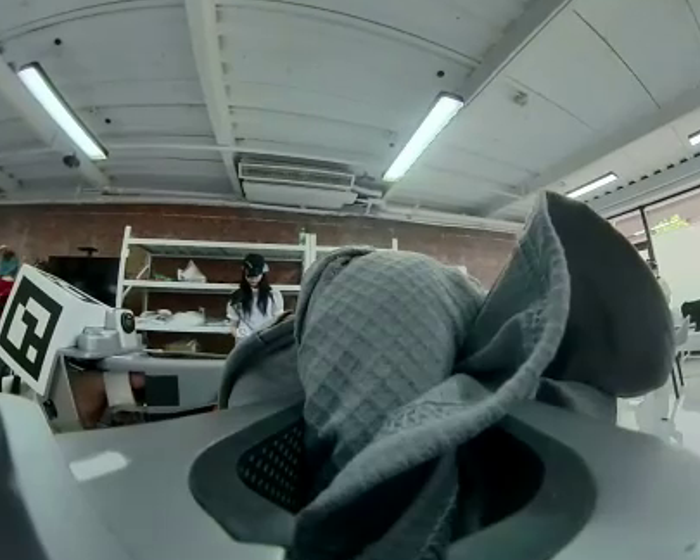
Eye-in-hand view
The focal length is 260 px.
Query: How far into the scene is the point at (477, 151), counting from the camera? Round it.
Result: 2.5 m
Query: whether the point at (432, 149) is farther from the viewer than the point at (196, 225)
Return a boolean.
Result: false
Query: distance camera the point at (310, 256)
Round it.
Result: 2.8 m
